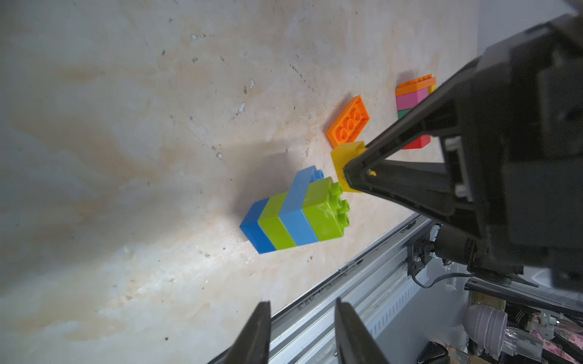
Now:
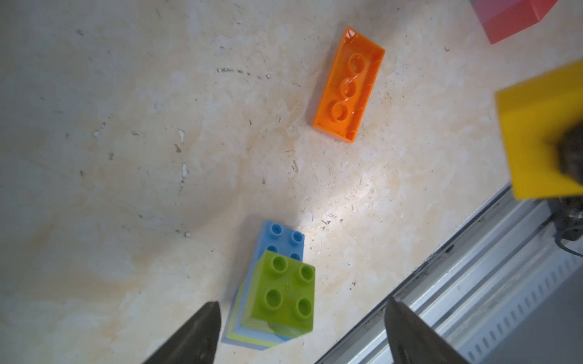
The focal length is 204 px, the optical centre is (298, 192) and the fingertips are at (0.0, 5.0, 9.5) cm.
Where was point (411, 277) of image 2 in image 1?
[337, 274]
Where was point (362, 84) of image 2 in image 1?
[355, 128]
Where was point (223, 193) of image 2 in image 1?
[258, 140]
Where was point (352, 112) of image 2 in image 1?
[347, 138]
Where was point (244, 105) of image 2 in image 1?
[295, 95]
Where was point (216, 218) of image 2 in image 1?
[246, 155]
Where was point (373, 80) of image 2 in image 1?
[361, 129]
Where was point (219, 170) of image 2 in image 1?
[264, 123]
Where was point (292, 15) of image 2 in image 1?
[335, 70]
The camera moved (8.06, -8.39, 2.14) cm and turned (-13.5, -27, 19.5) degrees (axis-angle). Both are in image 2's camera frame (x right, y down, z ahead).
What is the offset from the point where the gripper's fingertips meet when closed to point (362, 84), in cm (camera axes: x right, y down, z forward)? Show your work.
Same point in image 1: (355, 128)
Lens distortion: small
Corrected for the turn = (355, 128) rotated by (13.5, 27, -19.5) degrees = (452, -4)
Parallax in x = 452 - 362 = 90 px
Pixels from centre = 452 - 298 = 154 px
Depth = (focal length * move right - pixels from centre * move ahead) / parallax = (204 * 8.06 - 154 * 2.14) / 90 = (1644.24 - 329.56) / 90 = 1314.68 / 90 = 14.6 cm
Right of the camera ~ 4.6 cm
Down from the camera ~ -7.3 cm
From the fingertips = (right, down, depth) - fingertips = (4.6, -7.3, 14.6) - (0.0, 5.0, 9.5) = (4.6, -12.3, 5.1) cm
Would the fingertips close on that exact spot? no
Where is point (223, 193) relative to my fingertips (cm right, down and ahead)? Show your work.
Same point in image 1: (258, 140)
Lens distortion: small
Corrected for the turn = (258, 140) rotated by (13.5, 27, -19.5) degrees = (330, 86)
Parallax in x = 330 - 223 = 107 px
Pixels from centre = 330 - 298 = 32 px
Depth = (focal length * move right - pixels from centre * move ahead) / parallax = (204 * 8.06 - 32 * 2.14) / 107 = (1644.24 - 68.48) / 107 = 1575.76 / 107 = 14.7 cm
Right of the camera = (x - centre x) * depth / focal length = (223 - 298) * 14.7 / 204 = -5.4 cm
Down from the camera = (y - centre y) * depth / focal length = (193 - 192) * 14.7 / 204 = 0.1 cm
From the fingertips = (right, down, depth) - fingertips = (-5.4, 0.1, 14.7) - (0.0, 5.0, 9.5) = (-5.4, -4.9, 5.2) cm
Would the fingertips close on that exact spot? no
